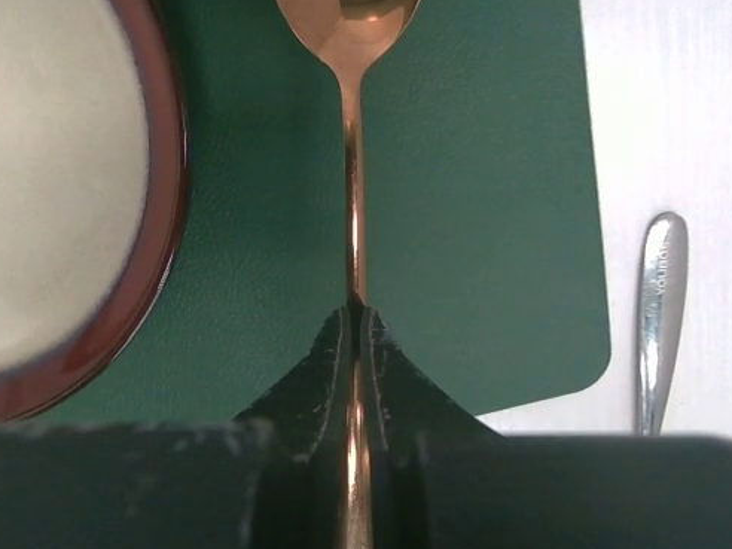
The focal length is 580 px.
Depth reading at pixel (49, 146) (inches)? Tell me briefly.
Estimated at 6.8 inches.

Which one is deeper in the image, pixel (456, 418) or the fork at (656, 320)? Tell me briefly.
Looks like the fork at (656, 320).

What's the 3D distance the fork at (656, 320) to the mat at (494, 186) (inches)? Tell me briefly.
3.1 inches

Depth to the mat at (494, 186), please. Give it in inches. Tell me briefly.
I'd estimate 7.5 inches.

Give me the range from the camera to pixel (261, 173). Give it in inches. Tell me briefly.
Its depth is about 7.3 inches.

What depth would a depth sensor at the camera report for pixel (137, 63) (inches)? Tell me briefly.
Approximately 6.5 inches.

